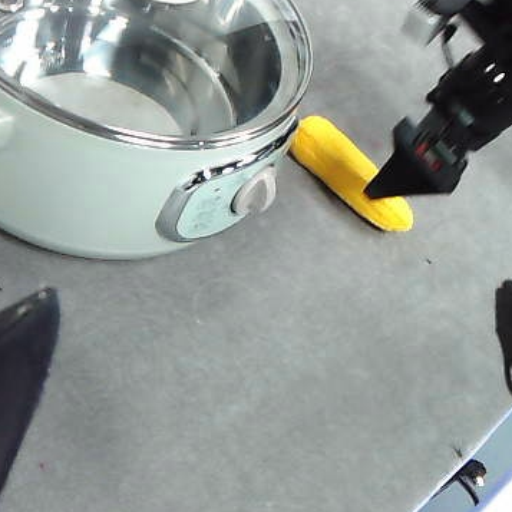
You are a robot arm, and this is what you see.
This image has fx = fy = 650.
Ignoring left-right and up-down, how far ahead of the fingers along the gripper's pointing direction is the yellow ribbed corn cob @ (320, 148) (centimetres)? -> 42.3 centimetres
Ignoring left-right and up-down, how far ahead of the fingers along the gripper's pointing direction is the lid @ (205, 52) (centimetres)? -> 40.3 centimetres
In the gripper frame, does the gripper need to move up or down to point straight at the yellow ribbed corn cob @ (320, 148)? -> Down
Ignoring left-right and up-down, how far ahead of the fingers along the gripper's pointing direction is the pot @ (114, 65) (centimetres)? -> 41.0 centimetres
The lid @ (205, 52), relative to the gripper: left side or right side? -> Left
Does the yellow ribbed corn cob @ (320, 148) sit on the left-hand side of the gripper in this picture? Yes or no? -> No
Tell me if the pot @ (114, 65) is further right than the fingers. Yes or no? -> No
